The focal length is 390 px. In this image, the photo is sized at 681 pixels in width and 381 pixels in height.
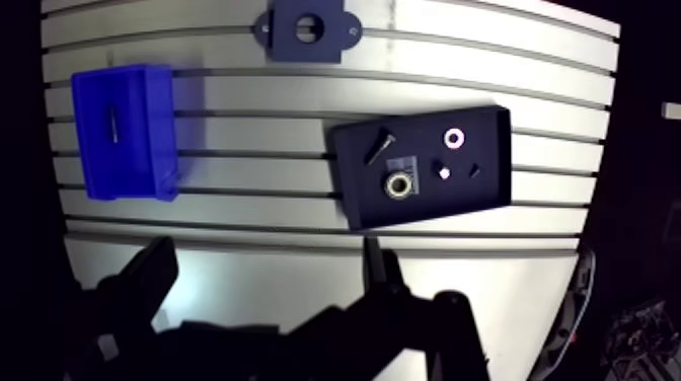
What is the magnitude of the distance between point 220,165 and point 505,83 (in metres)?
0.366

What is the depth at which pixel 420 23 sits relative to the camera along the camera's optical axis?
40.3 cm

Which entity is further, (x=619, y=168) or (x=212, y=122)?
(x=619, y=168)

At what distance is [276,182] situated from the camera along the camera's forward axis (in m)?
0.475

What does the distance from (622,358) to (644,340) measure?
168 millimetres

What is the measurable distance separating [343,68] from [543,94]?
0.262 m

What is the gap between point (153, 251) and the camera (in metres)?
0.147

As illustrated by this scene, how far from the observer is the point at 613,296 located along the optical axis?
5.698 ft

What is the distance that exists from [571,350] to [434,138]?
2135 mm

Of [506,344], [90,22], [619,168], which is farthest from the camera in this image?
[619,168]

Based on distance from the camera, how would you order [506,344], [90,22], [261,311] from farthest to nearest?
[506,344], [261,311], [90,22]

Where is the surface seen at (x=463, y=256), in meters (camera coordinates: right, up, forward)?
(0.175, -0.077, 0.513)

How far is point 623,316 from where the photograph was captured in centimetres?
173.5

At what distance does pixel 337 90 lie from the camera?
0.434m

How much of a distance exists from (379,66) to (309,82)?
3.22 inches

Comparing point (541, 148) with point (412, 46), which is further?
point (541, 148)

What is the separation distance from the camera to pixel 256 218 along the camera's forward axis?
0.494 meters

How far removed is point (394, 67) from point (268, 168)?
0.193m

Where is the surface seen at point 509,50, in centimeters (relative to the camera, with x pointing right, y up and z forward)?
(21.3, 18.6, 41.9)

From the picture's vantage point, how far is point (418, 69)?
42.4cm

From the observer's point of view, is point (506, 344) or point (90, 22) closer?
point (90, 22)

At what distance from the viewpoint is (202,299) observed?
1.732 feet

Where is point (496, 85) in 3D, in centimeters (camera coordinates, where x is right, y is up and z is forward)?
(19.7, 14.3, 43.6)
